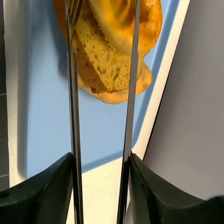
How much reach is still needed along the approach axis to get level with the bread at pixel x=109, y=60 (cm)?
10 cm.
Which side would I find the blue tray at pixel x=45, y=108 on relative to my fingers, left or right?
Left.
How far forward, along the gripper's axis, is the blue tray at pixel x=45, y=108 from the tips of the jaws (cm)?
9 cm.
